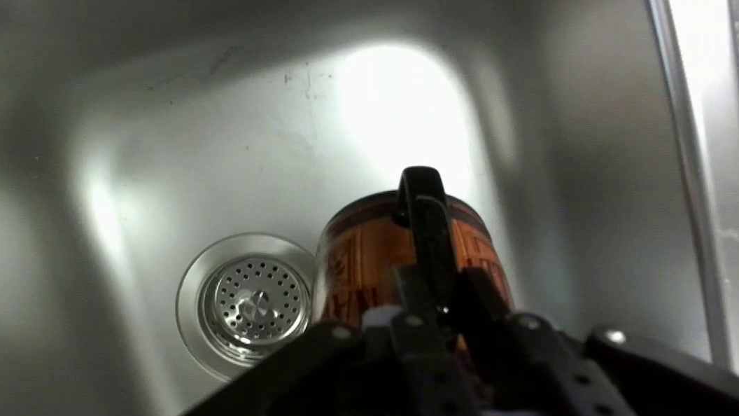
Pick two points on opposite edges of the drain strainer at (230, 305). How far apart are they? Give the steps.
Actual span: about 10.9 cm
Edges: (183, 337), (309, 253)
Apparent span = sqrt((309 - 183)^2 + (337 - 253)^2) = 151 px
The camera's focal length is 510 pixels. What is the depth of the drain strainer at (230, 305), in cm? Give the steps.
Distance = focal length * actual span / apparent span = 510 * 10.9 / 151 = 36.8 cm
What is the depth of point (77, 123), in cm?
32.3
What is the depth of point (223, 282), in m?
0.366
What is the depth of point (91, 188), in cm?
33.6
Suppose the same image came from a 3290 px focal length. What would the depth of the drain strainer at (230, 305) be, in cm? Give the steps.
Distance = focal length * actual span / apparent span = 3290 * 10.9 / 151 = 237.5 cm
